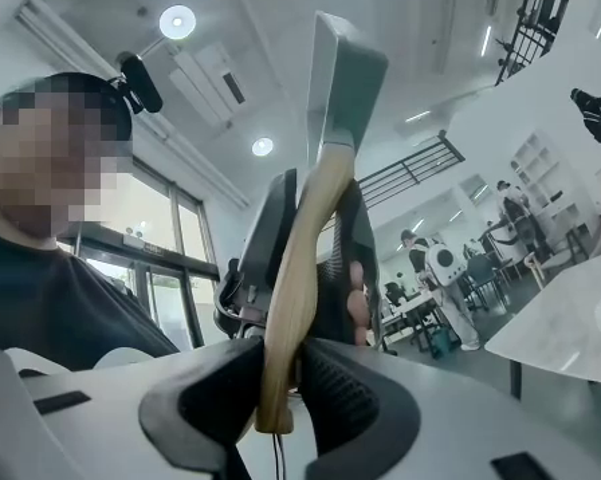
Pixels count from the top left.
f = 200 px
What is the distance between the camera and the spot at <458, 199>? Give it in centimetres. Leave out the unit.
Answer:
402.5
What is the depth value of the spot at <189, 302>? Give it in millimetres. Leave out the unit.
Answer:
2487
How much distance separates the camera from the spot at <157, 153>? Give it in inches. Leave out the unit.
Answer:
112.9
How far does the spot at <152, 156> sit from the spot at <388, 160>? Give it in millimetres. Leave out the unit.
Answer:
5221
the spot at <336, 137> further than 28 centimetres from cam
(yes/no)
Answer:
No.
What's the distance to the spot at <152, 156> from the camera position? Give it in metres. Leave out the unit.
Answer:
2.837
